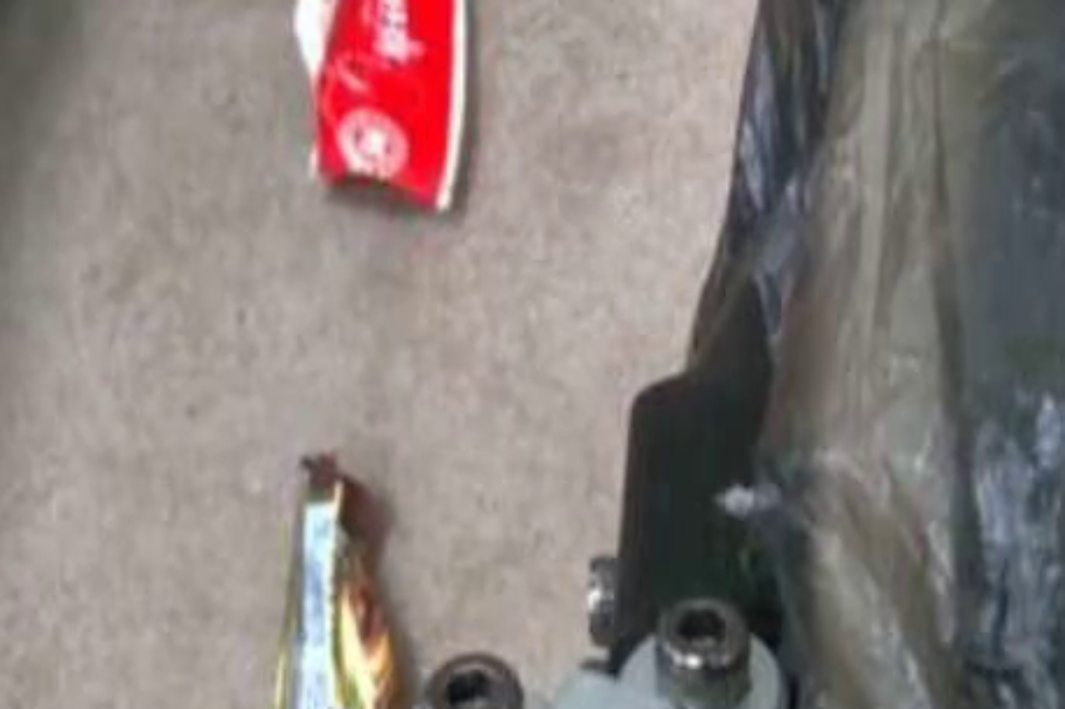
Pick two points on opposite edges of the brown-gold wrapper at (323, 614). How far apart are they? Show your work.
Physical size ~ 5.3 cm
Edge pixels: (286, 611), (388, 620)
Size in the image = sqrt((388 - 286)**2 + (620 - 611)**2) = 102 px
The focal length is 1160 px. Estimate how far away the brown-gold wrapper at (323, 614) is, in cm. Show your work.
Distance = focal length * physical size / size in the image = 1160 * 5.3 / 102 = 60.3 cm
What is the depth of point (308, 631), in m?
0.577
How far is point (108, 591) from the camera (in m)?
0.636
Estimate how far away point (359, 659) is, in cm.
56.8
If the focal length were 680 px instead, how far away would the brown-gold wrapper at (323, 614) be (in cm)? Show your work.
Distance = focal length * physical size / size in the image = 680 * 5.3 / 102 = 35.3 cm
